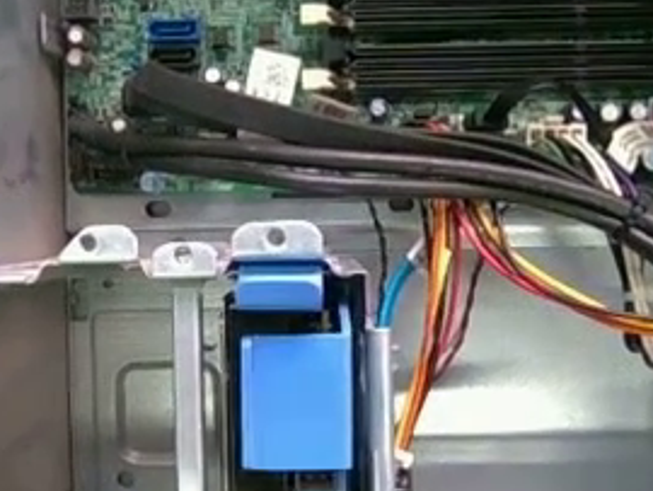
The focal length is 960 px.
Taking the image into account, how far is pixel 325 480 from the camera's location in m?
0.188

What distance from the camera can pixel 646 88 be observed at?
320 mm

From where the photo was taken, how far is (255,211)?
331 mm

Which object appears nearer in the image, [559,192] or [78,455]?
[559,192]

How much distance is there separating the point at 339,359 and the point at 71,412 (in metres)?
0.183

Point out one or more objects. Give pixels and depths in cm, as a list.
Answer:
- disk (293, 405): 18.3 cm

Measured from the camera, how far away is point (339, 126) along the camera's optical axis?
0.253 meters

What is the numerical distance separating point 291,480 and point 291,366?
2.3cm

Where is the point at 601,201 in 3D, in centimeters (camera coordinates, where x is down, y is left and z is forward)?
(-1.2, -7.4, 26.2)

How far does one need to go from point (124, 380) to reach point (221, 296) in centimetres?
16.0

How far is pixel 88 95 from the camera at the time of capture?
0.321 metres

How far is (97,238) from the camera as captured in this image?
0.182 meters

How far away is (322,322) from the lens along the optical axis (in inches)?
7.37

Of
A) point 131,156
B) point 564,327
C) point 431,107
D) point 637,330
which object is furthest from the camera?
point 564,327

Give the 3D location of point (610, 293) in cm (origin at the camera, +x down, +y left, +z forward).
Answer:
(1.7, -10.0, 34.0)

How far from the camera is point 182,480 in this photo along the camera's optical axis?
18.6 cm

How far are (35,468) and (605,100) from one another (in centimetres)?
21.6

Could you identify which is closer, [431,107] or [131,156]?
[131,156]
